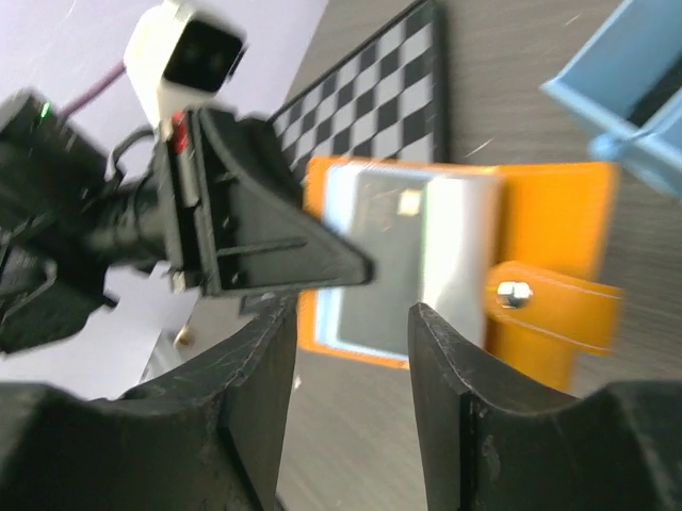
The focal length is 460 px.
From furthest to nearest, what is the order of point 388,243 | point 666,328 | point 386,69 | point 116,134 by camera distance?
point 116,134 > point 386,69 > point 666,328 > point 388,243

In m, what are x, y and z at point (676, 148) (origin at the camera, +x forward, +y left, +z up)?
(0.227, -0.172, 0.055)

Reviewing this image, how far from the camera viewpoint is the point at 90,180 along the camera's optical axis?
27.2 cm

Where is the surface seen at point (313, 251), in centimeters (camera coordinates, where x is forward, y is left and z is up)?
(22.9, 1.3, 0.2)

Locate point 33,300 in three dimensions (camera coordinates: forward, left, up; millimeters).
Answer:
(290, 189, -28)

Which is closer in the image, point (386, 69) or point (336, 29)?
point (386, 69)

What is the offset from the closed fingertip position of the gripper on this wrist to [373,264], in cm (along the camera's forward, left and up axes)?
(7.2, -1.2, 1.3)

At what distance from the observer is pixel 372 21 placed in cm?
60.6

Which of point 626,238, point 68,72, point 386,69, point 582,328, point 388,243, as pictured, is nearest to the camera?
point 582,328

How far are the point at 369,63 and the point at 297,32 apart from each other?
316 millimetres

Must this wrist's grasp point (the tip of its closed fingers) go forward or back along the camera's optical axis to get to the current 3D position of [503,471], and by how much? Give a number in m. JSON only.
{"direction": "back", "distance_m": 0.094}

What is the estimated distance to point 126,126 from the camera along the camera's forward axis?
69.1 cm

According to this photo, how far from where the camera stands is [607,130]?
9.70 inches

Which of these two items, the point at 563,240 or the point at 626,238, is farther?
the point at 626,238

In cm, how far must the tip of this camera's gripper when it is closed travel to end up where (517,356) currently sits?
6.8

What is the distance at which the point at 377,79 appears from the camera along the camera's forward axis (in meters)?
0.515

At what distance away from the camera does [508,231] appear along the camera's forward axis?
0.570 ft

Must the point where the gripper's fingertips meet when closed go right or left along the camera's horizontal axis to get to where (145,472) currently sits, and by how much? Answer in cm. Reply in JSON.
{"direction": "left", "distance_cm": 2.5}

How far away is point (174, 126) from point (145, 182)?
0.155ft

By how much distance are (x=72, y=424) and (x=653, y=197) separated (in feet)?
1.063

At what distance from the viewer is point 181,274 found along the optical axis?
0.777 ft

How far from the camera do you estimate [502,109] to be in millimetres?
389

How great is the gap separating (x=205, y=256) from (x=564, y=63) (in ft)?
1.028

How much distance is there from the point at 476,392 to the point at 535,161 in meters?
0.319

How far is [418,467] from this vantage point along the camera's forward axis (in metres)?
0.339

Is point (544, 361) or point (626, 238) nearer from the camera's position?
point (544, 361)

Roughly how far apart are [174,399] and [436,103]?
408 millimetres
